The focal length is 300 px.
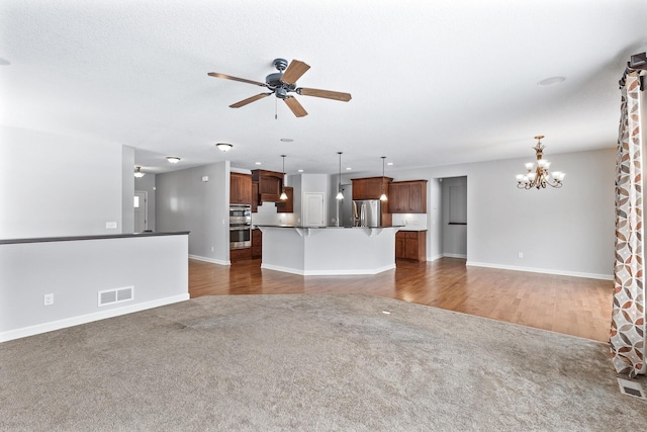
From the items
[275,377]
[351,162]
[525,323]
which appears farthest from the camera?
[351,162]

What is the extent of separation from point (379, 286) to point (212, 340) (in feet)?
10.6

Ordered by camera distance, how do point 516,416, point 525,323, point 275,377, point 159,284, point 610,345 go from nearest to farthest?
point 516,416 < point 275,377 < point 610,345 < point 525,323 < point 159,284

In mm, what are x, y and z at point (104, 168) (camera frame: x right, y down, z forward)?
(-3967, -861, 5508)

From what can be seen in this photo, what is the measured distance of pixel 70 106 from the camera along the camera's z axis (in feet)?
12.2

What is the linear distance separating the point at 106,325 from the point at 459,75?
15.4 feet

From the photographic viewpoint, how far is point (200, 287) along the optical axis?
17.7 feet

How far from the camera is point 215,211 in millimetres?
8031

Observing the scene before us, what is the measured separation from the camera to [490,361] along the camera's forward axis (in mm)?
2715

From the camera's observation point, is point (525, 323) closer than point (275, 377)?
No

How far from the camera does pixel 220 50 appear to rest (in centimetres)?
246

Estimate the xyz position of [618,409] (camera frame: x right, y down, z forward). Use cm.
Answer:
(202, 133, 209)

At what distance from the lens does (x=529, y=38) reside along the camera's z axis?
2303mm

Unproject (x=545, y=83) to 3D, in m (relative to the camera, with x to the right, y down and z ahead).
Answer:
(2.24, -1.34, 3.07)

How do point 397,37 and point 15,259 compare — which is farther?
point 15,259

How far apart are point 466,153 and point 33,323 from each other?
24.6 feet

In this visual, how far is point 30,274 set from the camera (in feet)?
10.9

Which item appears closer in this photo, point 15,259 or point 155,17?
point 155,17

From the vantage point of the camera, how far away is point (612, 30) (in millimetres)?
2201

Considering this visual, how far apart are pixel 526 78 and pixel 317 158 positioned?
4787mm

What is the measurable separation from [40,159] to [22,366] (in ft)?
12.0

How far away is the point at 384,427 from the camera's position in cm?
188

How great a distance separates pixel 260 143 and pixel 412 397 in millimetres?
4810
